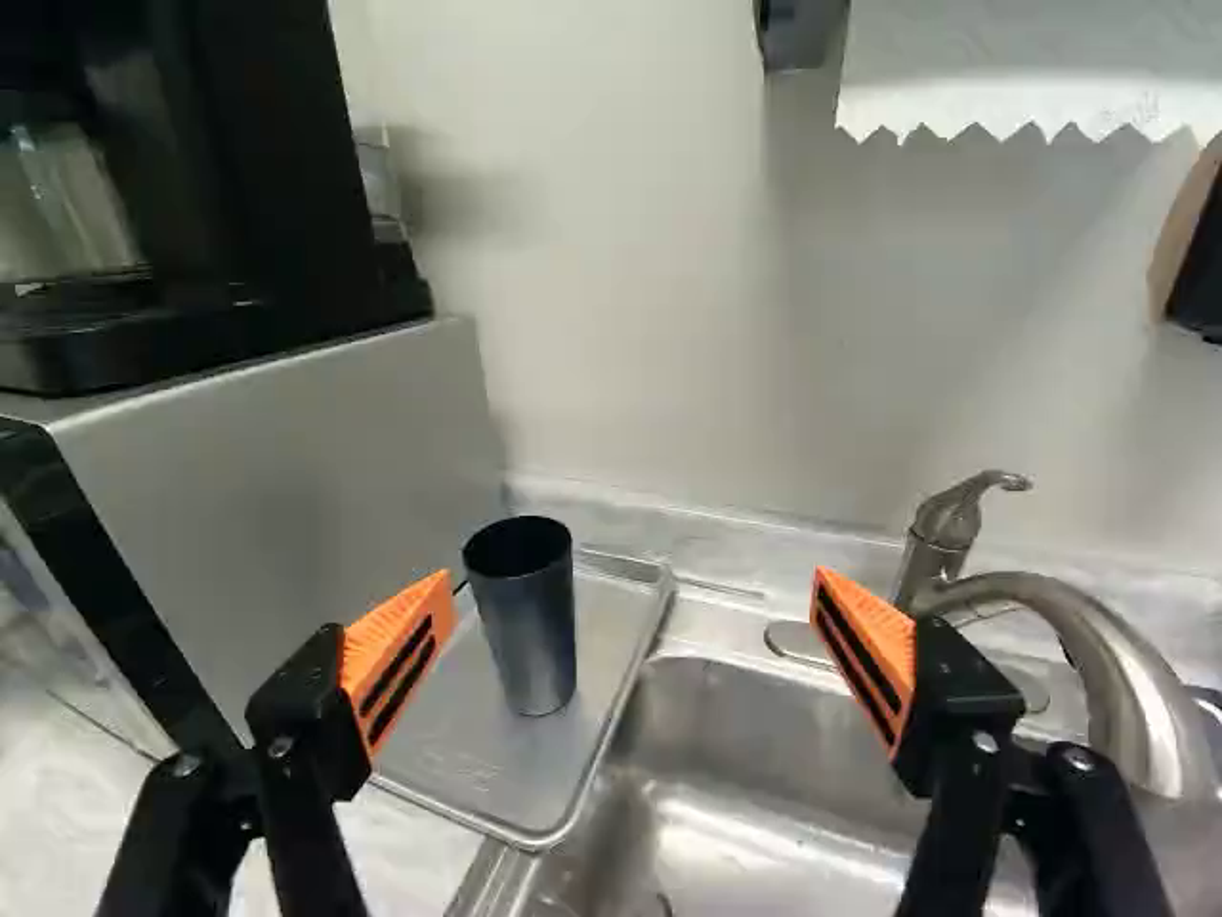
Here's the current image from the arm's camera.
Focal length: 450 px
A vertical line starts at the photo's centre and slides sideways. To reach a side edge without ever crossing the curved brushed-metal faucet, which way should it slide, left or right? Left.
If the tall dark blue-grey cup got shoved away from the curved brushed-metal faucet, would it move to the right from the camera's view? No.
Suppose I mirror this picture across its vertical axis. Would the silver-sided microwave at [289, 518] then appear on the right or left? Right.
